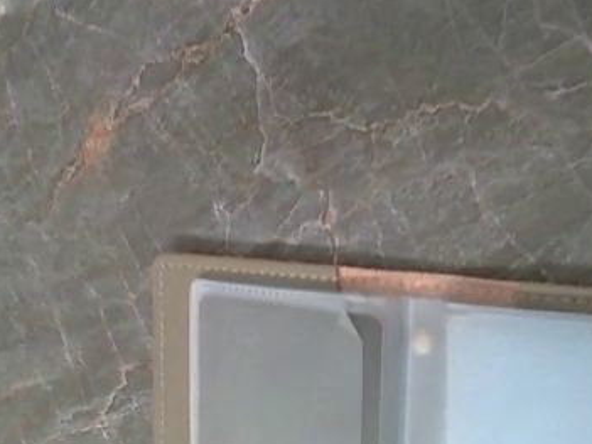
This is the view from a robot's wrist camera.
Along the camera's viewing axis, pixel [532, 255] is 15 centimetres out.
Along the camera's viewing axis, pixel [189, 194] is 19 centimetres out.
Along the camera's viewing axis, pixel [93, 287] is 21 centimetres out.
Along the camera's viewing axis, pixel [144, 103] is 20 centimetres out.
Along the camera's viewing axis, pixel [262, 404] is 17 centimetres out.
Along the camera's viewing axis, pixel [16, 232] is 23 centimetres out.
